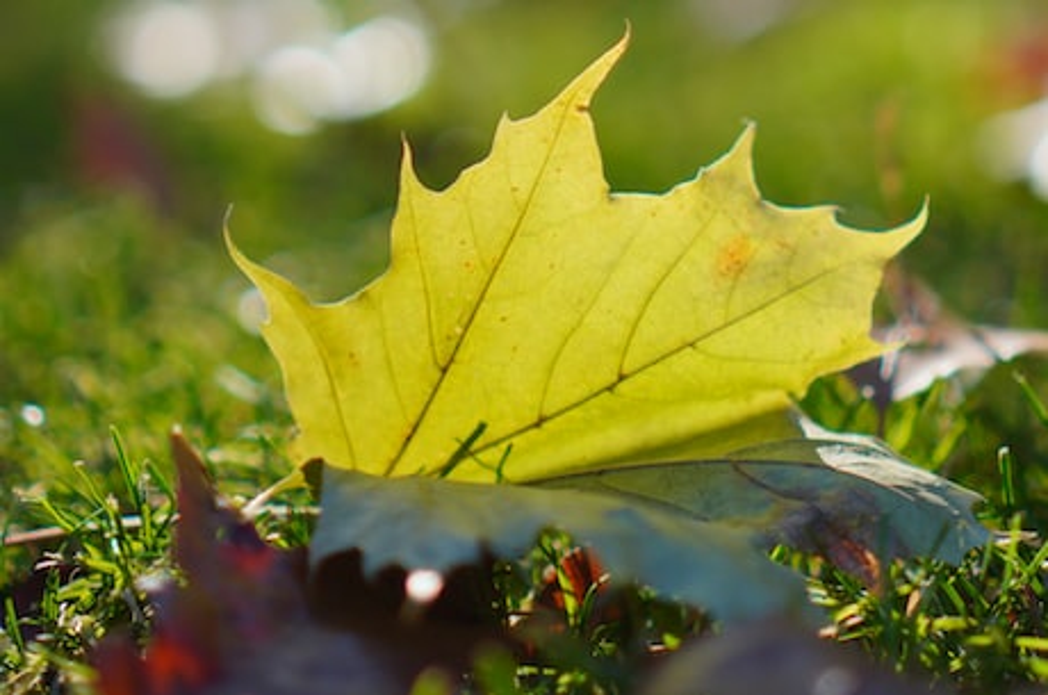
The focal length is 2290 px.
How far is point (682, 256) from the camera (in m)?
0.371
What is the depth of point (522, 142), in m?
0.363
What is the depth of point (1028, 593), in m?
0.359
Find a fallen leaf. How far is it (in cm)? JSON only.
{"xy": [572, 315], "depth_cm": 37.6}
